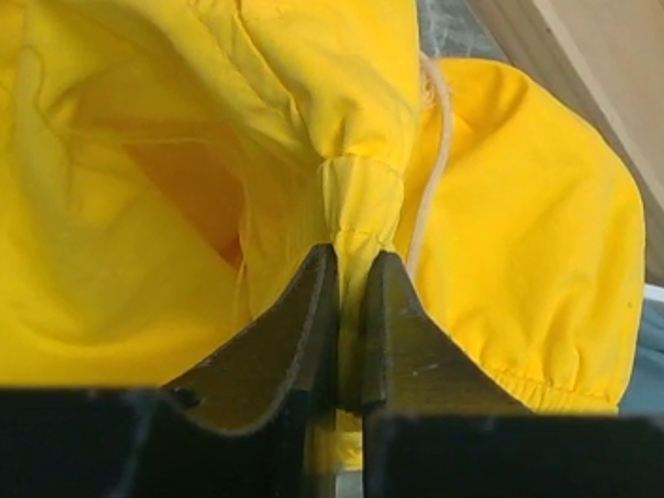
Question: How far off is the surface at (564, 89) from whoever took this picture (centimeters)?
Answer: 50.6 centimeters

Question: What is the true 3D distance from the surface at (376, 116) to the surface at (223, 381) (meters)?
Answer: 0.075 meters

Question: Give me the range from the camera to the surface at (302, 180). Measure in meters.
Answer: 0.157 meters

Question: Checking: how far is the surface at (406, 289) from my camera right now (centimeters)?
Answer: 12.0 centimeters

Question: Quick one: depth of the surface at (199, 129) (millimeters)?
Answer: 211 millimeters

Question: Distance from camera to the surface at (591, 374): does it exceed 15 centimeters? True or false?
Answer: True

